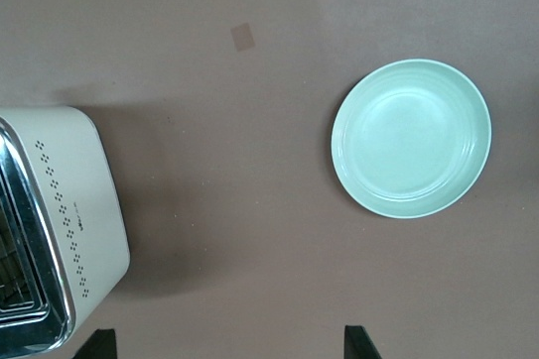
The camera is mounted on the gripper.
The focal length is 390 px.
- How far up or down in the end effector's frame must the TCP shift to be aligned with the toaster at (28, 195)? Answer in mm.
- 42 millimetres up
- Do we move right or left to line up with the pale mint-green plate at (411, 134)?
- Right
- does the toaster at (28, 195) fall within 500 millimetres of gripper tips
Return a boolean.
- True
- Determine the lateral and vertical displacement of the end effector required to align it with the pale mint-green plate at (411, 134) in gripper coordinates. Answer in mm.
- 209 millimetres to the right; 105 millimetres up
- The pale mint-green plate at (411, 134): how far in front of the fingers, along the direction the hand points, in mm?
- Approx. 342 millimetres
